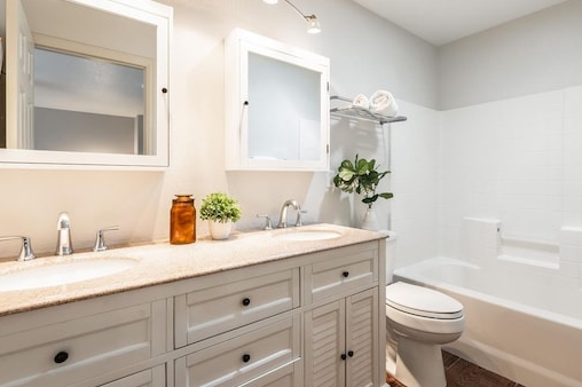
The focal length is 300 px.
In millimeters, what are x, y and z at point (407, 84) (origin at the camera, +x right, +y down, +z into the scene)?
(1029, -964, 2492)

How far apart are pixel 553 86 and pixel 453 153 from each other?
0.89 meters

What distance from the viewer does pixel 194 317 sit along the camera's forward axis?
0.96 meters

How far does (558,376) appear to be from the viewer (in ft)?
5.06

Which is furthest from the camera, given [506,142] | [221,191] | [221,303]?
[506,142]

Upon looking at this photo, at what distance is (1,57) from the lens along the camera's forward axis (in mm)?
1039

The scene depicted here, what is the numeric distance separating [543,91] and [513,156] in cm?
53

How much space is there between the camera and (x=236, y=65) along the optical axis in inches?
57.6

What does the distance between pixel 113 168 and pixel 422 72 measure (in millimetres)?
2587

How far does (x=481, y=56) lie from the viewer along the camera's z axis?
246 cm

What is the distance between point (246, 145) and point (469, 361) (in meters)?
1.98

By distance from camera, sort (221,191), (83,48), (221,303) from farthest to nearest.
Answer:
(221,191) → (83,48) → (221,303)

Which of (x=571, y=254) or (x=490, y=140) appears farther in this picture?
(x=490, y=140)

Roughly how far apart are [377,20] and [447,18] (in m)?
0.60

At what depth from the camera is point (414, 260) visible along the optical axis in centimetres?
256

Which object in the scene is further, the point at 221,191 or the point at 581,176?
the point at 581,176

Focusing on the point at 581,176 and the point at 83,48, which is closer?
the point at 83,48

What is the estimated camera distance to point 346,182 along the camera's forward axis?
192cm

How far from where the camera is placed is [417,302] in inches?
65.7

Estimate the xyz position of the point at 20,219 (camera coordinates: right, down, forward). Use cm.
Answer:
(-96, 9, 115)

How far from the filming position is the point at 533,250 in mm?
2202

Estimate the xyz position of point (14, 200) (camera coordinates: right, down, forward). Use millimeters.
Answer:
(-976, 23, 1140)

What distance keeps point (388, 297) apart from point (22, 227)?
1.75 metres
